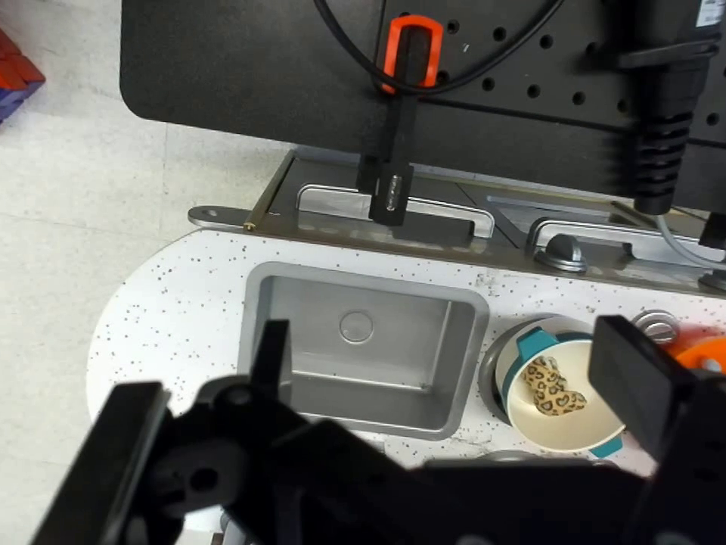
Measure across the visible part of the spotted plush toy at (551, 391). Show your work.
Physical size ≈ 6.9 cm
Endpoints: (529, 363), (568, 412)
Size in the image = √((568 - 529)² + (412 - 363)²) = 63 px
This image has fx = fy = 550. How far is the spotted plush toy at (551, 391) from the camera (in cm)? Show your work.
Distance from the camera = focal length × physical size / size in the image = 550 × 6.9 / 63 = 60.2 cm
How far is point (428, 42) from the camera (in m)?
0.320
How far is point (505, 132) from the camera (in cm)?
34.9
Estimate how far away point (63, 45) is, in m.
1.104
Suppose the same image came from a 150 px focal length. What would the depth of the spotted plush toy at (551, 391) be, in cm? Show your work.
Distance from the camera = focal length × physical size / size in the image = 150 × 6.9 / 63 = 16.4 cm
